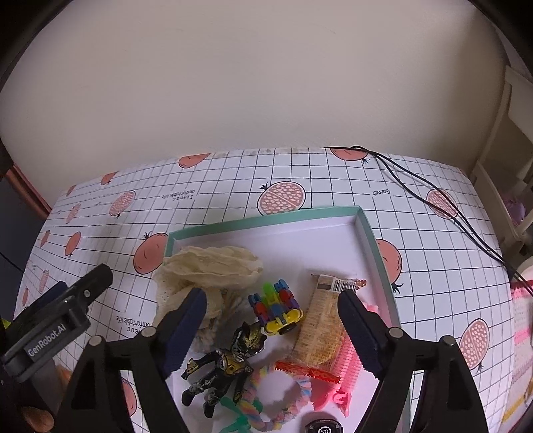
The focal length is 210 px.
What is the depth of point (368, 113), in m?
0.301
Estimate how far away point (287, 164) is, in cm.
31.8
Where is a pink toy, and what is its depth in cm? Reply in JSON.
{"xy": [346, 366], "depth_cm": 13.9}
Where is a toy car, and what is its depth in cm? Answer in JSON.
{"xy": [278, 311], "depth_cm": 15.9}
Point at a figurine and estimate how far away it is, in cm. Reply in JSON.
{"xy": [232, 366], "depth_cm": 14.7}
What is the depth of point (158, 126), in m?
0.365
